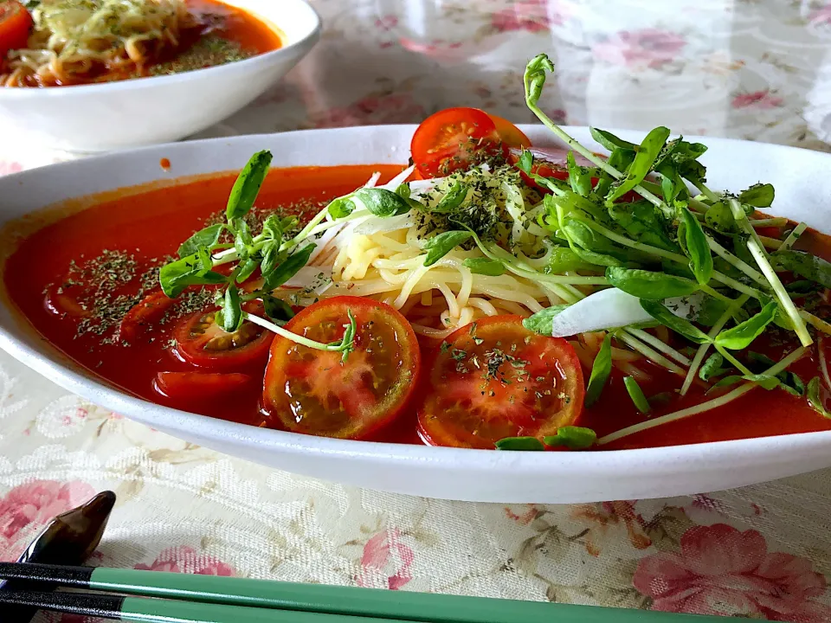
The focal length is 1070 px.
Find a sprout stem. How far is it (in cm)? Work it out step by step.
Position in the image: (703, 405)
Endpoints: (599, 445), (807, 350)
Span in pixels = √((807 − 599)² + (445 − 350)²) = 229 px
Physical span ≈ 6.9 cm
Distance = focal length × physical span ÷ span in pixels = 1070 × 6.9 ÷ 229 = 32.2 cm
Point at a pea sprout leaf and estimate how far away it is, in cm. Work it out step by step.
Position in the image: (649, 283)
Endpoints: (606, 277), (697, 289)
Span in pixels = √((697 − 606)² + (289 − 277)²) = 92 px
Physical span ≈ 2.6 cm
Distance = focal length × physical span ÷ span in pixels = 1070 × 2.6 ÷ 92 = 30.2 cm
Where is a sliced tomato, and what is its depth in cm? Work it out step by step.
Position in the image: (499, 385)
Endpoints: (421, 402), (579, 368)
Span in pixels = √((579 − 421)² + (402 − 368)²) = 162 px
Physical span ≈ 4.9 cm
Distance = focal length × physical span ÷ span in pixels = 1070 × 4.9 ÷ 162 = 32.4 cm
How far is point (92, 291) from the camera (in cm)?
39.6
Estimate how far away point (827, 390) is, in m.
0.331
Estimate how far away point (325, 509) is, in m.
0.335
